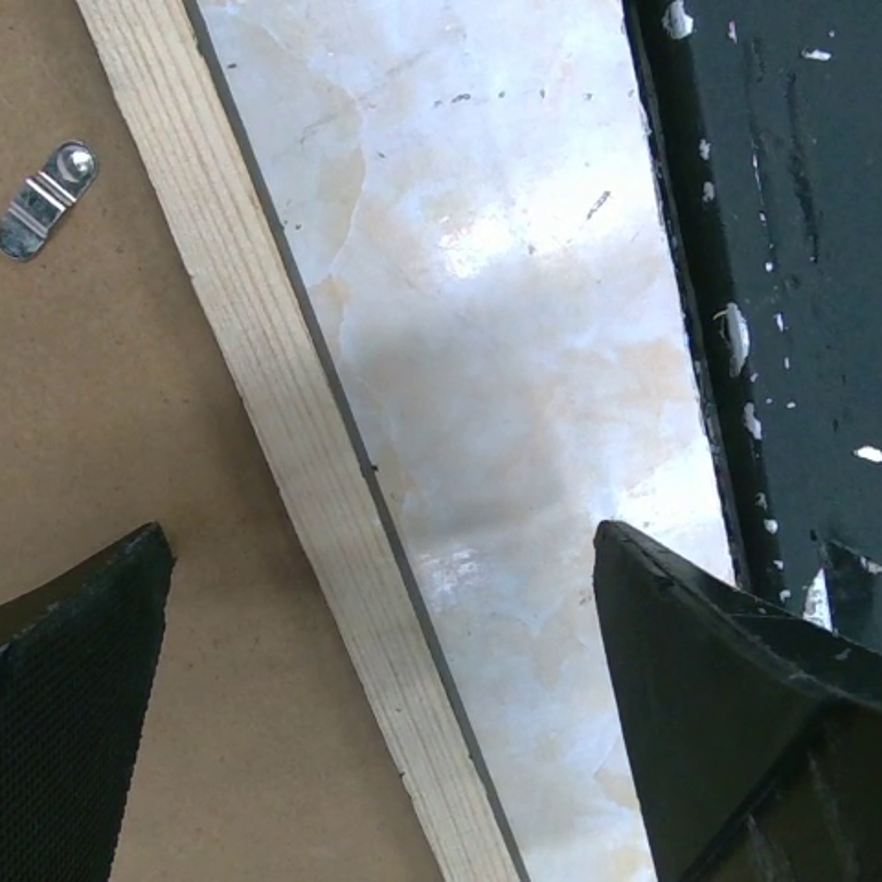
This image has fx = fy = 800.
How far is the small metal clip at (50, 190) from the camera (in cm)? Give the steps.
Actual size ≈ 2.3 cm
Endpoints: (3, 253), (85, 146)
Size in pixels = √((85 − 3)² + (253 − 146)²) = 135 px
Distance = focal length × actual size ÷ size in pixels = 800 × 2.3 ÷ 135 = 13.6 cm
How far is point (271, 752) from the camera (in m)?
0.176
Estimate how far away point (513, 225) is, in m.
0.148
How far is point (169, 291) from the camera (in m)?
0.141
